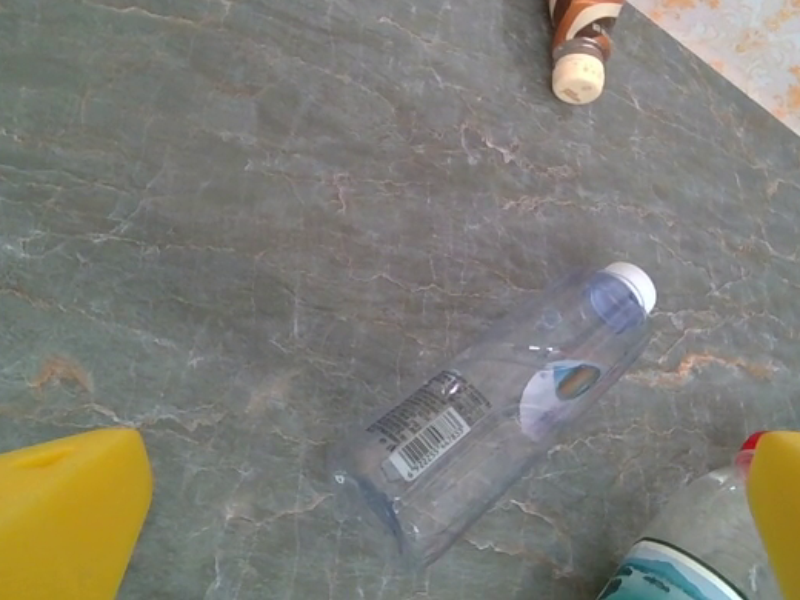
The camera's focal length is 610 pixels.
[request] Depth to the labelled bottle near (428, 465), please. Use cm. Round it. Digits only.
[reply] 21
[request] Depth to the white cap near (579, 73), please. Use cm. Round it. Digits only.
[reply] 38
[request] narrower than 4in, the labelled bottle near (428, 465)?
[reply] Yes
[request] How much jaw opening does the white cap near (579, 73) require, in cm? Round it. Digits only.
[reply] 3
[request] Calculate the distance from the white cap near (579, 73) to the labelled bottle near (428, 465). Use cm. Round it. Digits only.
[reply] 26
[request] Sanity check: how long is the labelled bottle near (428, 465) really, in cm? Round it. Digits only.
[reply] 17
